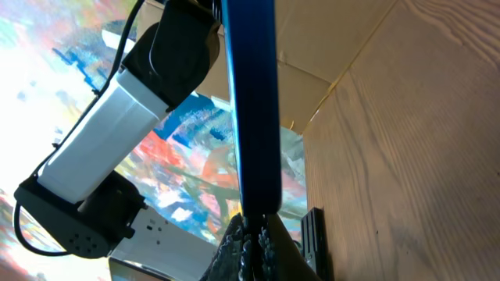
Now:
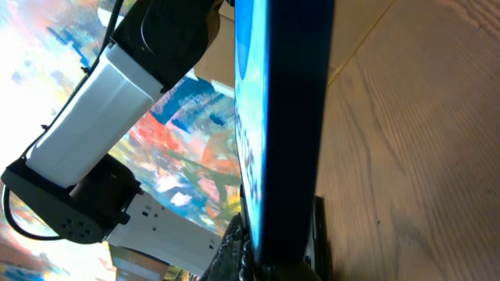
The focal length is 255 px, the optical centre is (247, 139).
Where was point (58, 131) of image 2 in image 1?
[69, 149]
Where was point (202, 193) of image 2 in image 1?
[203, 208]
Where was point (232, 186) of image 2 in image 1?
[233, 200]
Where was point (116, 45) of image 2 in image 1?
[125, 70]
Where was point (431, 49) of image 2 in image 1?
[420, 65]
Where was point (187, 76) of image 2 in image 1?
[190, 94]
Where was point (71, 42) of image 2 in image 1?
[76, 62]
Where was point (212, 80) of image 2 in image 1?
[212, 96]
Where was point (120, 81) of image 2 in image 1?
[129, 102]
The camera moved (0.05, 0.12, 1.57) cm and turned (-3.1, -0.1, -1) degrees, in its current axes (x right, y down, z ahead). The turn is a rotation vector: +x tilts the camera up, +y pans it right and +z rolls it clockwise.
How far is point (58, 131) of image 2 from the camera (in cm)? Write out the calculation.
In image 1: (69, 149)
Lens distortion: small
With the camera's turn undone = (69, 149) rotated by (3.1, 0.1, 1) degrees = (70, 132)
Disparity in x = 70 - 58 = 12 px
Pixels from centre = 70 - 247 = -177 px
Depth = (focal length * move right - pixels from centre * move ahead) / disparity = (255 * 0.05 - (-177) * 1.57) / 12 = (12.75 - (-277.89)) / 12 = 290.64 / 12 = 24.2 cm
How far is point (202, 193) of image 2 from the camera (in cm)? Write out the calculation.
In image 1: (203, 208)
Lens distortion: small
With the camera's turn undone = (203, 208) rotated by (3.1, 0.1, 1) degrees = (203, 193)
Disparity in x = 203 - 202 = 1 px, too small to triangulate
Estimated depth ≈ 126.6 cm
